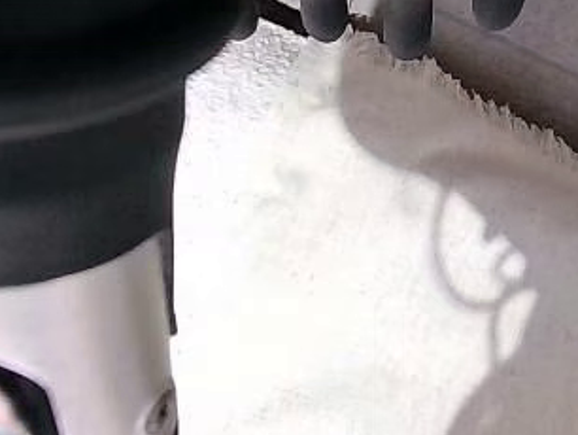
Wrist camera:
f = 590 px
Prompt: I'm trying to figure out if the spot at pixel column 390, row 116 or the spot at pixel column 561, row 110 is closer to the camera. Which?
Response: spot at pixel column 390, row 116

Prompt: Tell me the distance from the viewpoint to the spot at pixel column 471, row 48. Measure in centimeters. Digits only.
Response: 59.4

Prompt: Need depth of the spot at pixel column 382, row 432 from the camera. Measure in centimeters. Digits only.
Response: 35.0

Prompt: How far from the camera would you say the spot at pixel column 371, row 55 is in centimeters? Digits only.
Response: 43.3

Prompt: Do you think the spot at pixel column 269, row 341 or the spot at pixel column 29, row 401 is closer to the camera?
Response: spot at pixel column 29, row 401

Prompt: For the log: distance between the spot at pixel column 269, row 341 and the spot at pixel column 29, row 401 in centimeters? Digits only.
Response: 28.1

